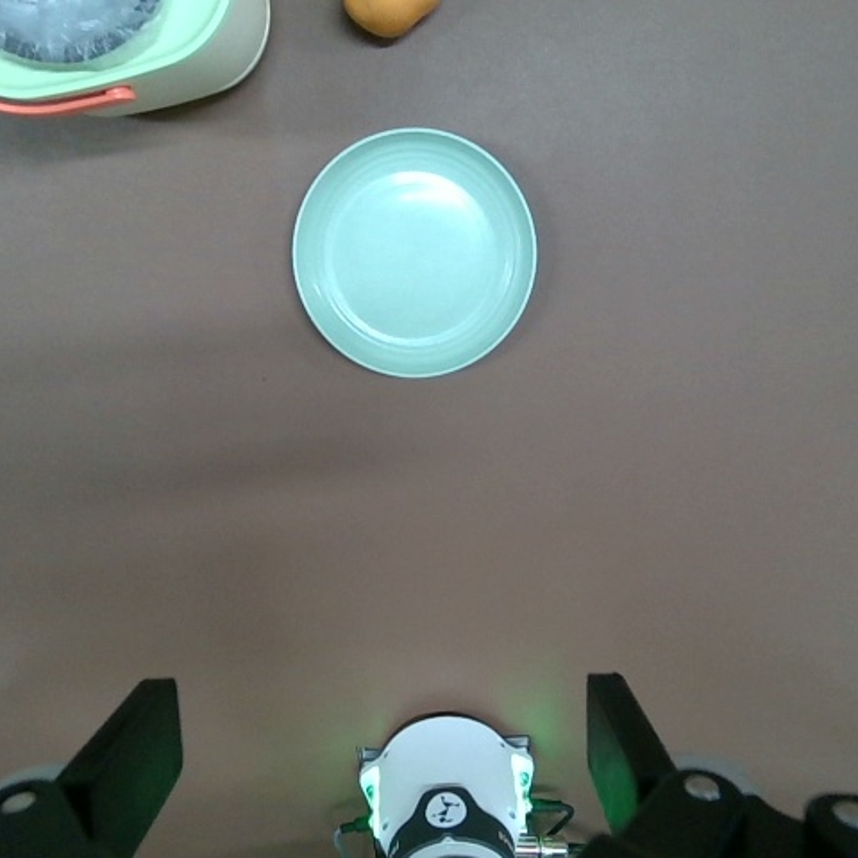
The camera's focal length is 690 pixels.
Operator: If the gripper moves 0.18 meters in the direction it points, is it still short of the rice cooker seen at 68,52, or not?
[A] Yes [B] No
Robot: A
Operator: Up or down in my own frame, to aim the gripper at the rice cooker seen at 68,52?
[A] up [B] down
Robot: A
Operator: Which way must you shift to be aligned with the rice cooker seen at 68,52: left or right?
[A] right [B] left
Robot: B
